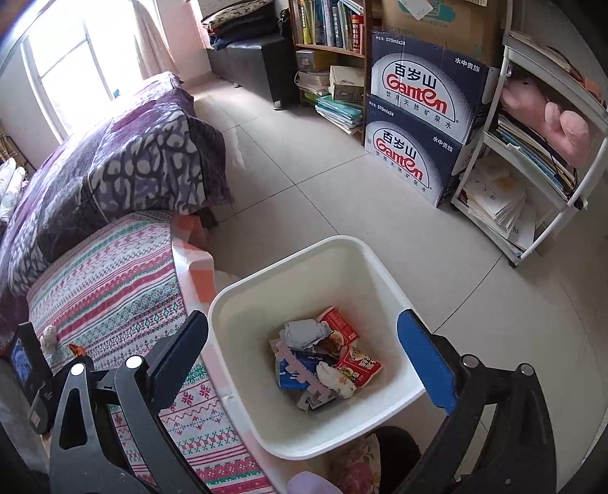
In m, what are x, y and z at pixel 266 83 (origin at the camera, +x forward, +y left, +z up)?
(0.926, 0.183, 0.803)

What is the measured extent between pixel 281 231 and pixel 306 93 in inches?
30.67

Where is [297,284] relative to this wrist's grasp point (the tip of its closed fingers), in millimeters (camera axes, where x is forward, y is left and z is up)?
(198, 10, -13)

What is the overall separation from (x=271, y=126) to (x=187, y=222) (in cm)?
70.4

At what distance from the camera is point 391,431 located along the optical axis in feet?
1.092

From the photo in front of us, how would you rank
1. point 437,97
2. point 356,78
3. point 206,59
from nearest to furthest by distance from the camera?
point 437,97 < point 356,78 < point 206,59

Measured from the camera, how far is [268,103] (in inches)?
44.75

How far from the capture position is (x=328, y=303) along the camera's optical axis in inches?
17.19

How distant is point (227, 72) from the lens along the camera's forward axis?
1.317m

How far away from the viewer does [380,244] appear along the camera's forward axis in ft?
1.965

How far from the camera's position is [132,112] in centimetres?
54.3

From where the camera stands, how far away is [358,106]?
0.736 m

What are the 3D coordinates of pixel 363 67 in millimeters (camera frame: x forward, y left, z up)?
(707, -235, 721)

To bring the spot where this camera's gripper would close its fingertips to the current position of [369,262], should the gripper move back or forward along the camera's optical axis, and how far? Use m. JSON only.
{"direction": "forward", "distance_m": 0.159}

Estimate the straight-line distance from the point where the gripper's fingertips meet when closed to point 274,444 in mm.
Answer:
181

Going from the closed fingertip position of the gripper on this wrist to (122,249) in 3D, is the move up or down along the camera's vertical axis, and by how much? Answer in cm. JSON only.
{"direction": "up", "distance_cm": 3.5}

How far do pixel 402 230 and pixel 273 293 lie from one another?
453 mm

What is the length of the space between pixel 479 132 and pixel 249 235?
0.692 metres

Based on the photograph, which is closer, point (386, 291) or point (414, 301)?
point (386, 291)

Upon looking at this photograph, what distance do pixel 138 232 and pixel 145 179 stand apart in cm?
13.1

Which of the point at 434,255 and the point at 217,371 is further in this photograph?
the point at 434,255

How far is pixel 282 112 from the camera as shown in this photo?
1.056 metres

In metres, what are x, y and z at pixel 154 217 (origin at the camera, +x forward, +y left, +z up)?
(0.430, 0.325, 0.067)

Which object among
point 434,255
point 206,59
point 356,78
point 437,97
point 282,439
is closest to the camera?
point 282,439

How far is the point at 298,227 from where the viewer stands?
0.653 metres

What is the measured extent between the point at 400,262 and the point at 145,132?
70.4 cm

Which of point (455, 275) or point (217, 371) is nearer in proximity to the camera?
point (217, 371)
